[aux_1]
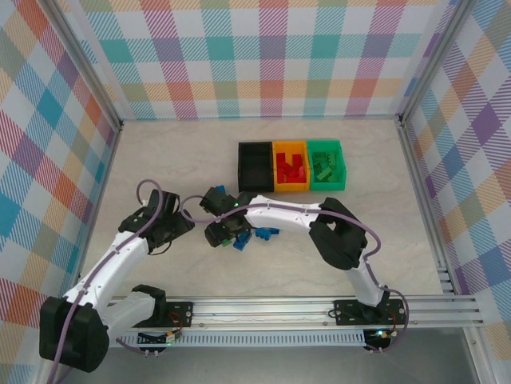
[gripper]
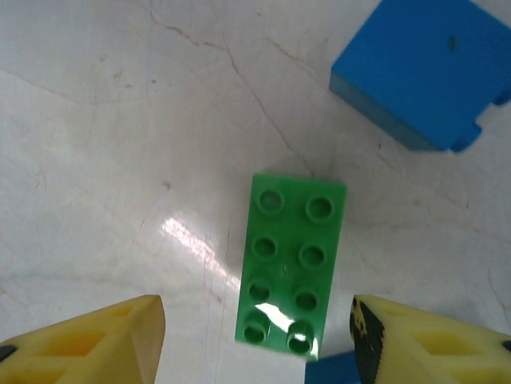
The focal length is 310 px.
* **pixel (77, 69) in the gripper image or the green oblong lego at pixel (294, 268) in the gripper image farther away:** Pixel (77, 69) in the gripper image
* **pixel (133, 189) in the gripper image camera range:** 0.139 m
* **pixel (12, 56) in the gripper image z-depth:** 0.142 m
